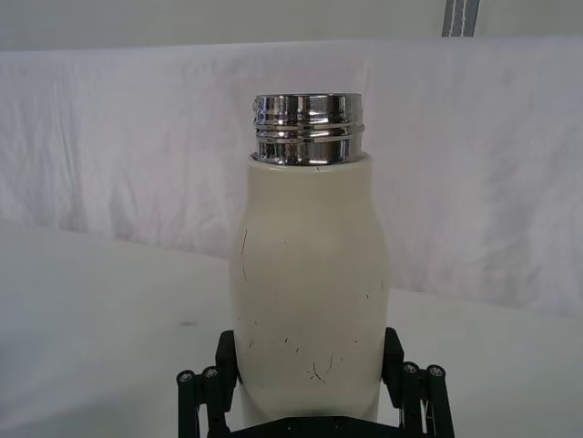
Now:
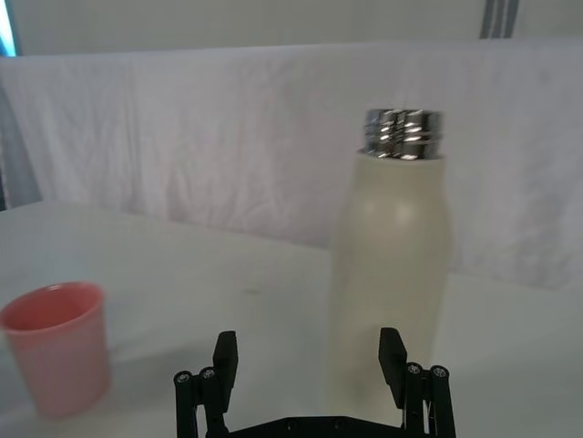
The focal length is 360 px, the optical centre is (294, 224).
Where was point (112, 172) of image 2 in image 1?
[49, 184]
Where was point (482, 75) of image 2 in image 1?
[442, 74]
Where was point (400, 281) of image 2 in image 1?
[312, 342]
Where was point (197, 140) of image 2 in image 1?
[140, 147]
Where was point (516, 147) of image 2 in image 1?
[481, 152]
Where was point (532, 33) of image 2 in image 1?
[493, 34]
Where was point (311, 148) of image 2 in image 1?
hidden
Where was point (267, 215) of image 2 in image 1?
[218, 230]
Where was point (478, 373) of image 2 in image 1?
hidden
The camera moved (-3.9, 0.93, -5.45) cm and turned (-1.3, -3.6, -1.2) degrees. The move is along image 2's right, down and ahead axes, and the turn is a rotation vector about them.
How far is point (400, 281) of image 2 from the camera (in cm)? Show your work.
In image 1: (312, 342)
Lens distortion: small
Corrected for the turn = (312, 342) rotated by (1.3, 3.6, 1.2) degrees = (332, 334)
Parallax in x = 332 - 400 = -68 px
Pixels from centre = 332 - 294 = 38 px
Depth = (focal length * move right - pixels from centre * move ahead) / parallax = (360 * (-3.9) - 38 * (-5.45)) / (-68) = (-1404 - (-207.1)) / (-68) = -1196.9 / (-68) = 17.6 cm
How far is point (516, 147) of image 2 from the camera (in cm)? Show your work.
In image 1: (481, 152)
Lens distortion: small
Corrected for the turn = (481, 152) rotated by (1.3, 3.6, 1.2) degrees = (513, 145)
Parallax in x = 513 - 516 = -3 px, too small to triangulate
Depth by eye ~ 48.2 cm
